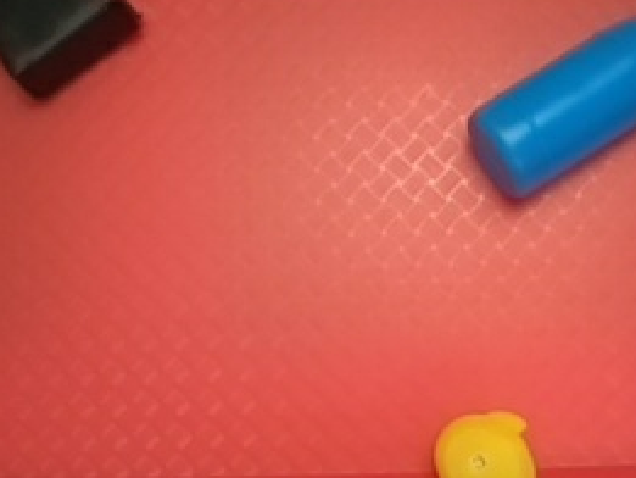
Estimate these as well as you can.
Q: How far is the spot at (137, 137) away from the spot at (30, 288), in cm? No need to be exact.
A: A string stretched from the spot at (137, 137) to the spot at (30, 288) would measure 7 cm.
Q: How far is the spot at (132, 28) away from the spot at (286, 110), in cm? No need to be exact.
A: A string stretched from the spot at (132, 28) to the spot at (286, 110) would measure 6 cm.
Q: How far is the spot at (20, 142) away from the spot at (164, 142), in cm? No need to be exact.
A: A string stretched from the spot at (20, 142) to the spot at (164, 142) would measure 5 cm.
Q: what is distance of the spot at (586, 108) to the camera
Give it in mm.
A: From the lens, the spot at (586, 108) is about 263 mm away.
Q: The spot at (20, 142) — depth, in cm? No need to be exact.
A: The depth of the spot at (20, 142) is 31 cm.
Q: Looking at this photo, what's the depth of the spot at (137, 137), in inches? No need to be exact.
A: The spot at (137, 137) sits 12 in from the camera.
